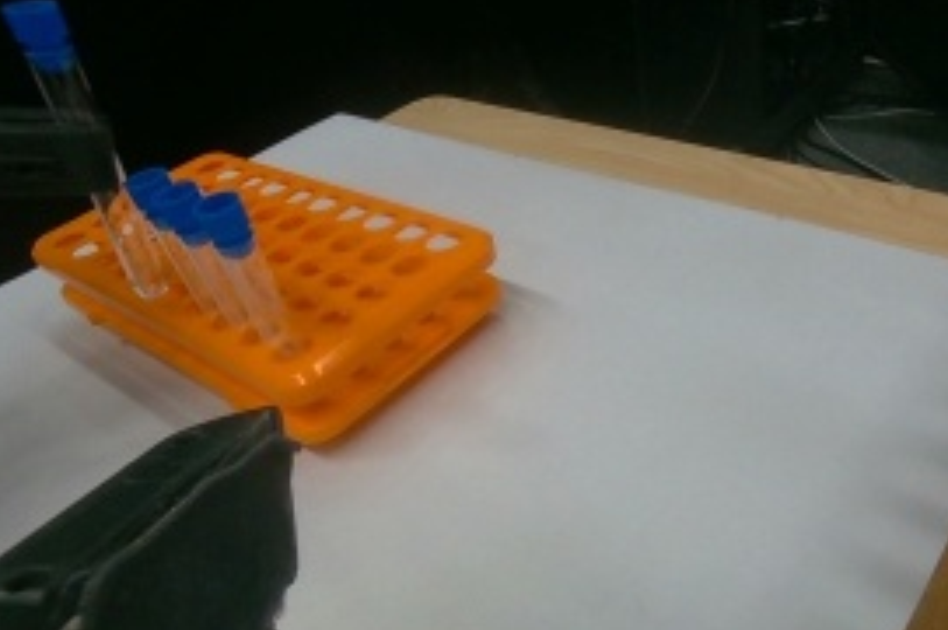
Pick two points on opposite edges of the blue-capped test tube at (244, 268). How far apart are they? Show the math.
Real size ≈ 6.2 cm
Edges: (213, 193), (277, 345)
Size in the image = sqrt((277 - 213)^2 + (345 - 193)^2) = 165 px
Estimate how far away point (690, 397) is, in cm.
32.5
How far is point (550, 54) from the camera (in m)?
1.546
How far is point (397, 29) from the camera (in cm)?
140.1
